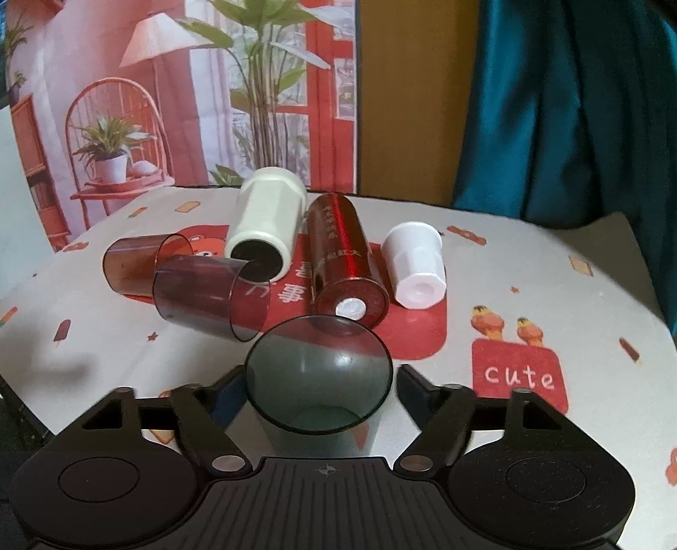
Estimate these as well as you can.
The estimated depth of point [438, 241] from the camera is 0.313 meters.
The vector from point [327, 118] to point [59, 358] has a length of 0.678 meters.
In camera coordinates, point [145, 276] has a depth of 0.281 meters.
